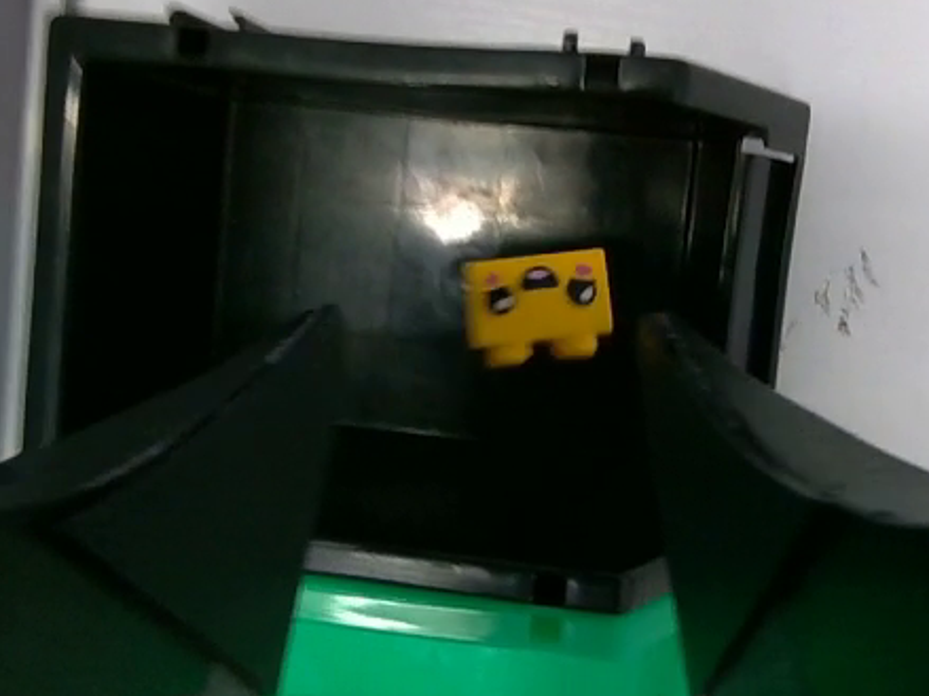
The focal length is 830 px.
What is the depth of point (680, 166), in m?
0.247
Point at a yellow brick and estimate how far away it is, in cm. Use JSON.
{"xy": [536, 305], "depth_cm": 22.9}
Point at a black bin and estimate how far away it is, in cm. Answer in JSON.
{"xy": [420, 62], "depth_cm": 17.7}
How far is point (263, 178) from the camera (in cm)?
25.7
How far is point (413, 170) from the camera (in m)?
0.254
